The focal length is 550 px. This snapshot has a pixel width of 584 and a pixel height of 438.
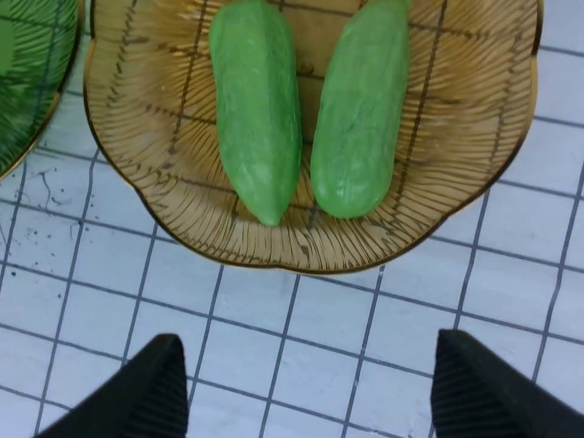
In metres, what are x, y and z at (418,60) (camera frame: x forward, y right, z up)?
(0.330, 0.075, 0.094)

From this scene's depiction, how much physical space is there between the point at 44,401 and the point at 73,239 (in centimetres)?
10.7

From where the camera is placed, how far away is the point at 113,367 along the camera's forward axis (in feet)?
1.16

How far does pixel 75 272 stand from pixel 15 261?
0.04 meters

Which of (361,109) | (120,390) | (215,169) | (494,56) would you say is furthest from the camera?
(215,169)

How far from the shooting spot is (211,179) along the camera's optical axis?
0.34m

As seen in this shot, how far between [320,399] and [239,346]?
5.8 cm

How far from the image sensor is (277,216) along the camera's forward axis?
30.1cm

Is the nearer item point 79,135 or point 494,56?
point 494,56

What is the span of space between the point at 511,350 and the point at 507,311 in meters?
0.02

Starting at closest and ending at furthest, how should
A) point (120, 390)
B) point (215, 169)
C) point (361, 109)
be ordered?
point (120, 390)
point (361, 109)
point (215, 169)

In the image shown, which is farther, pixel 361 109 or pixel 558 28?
pixel 558 28

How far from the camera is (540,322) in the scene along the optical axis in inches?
12.42

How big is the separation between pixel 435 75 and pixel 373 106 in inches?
2.52

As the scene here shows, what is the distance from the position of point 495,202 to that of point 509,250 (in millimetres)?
29

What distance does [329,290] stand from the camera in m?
0.33

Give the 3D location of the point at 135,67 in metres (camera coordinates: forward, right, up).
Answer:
(0.345, -0.097, 0.094)

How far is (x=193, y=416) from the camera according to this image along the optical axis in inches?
13.51

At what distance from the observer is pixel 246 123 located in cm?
29.6

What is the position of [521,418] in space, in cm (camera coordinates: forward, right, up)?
(7.9, 3.3, -2.9)

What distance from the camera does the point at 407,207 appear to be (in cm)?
31.6

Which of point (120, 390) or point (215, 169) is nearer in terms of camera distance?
point (120, 390)

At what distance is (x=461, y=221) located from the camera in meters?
0.32
